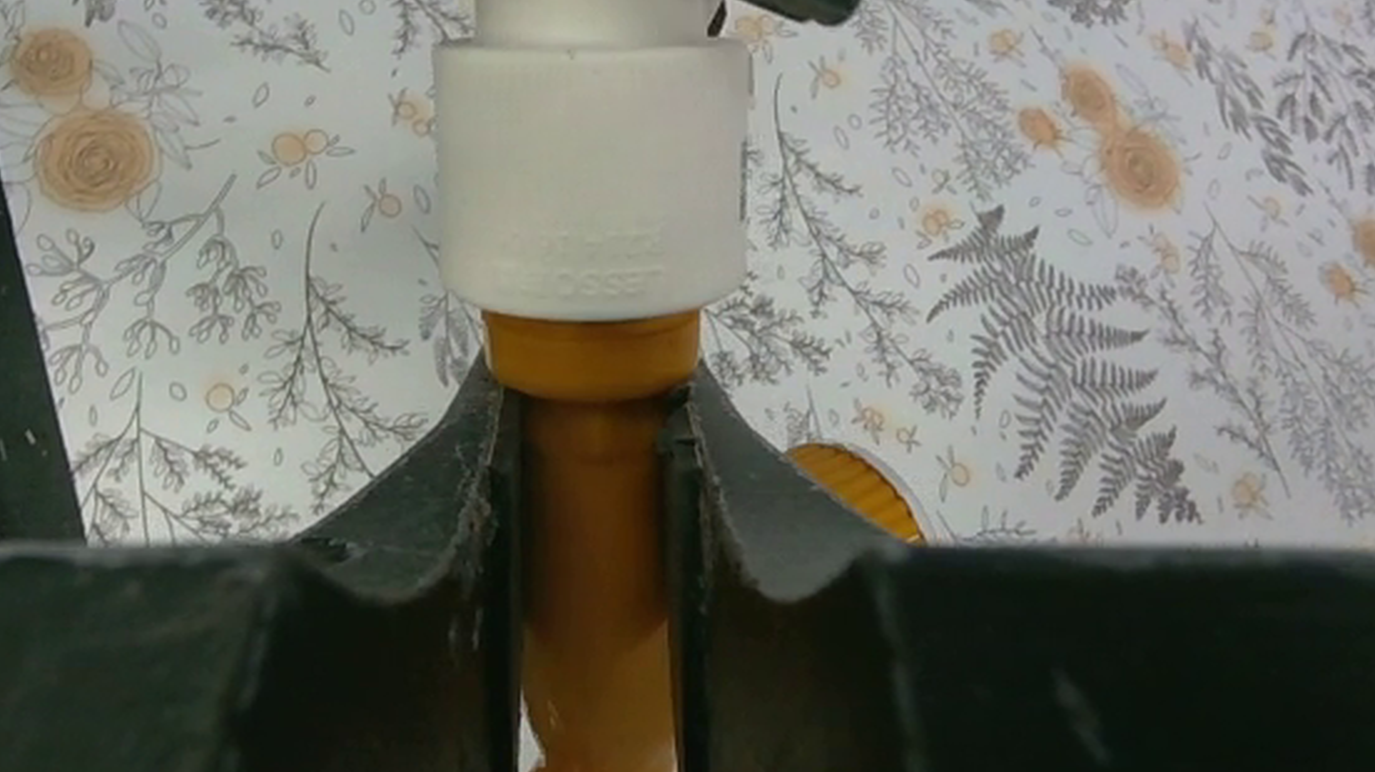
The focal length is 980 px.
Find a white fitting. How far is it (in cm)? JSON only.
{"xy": [594, 113], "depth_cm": 10.0}
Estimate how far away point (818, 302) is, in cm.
39.4
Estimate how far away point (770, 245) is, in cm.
39.7
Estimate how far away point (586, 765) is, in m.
0.123
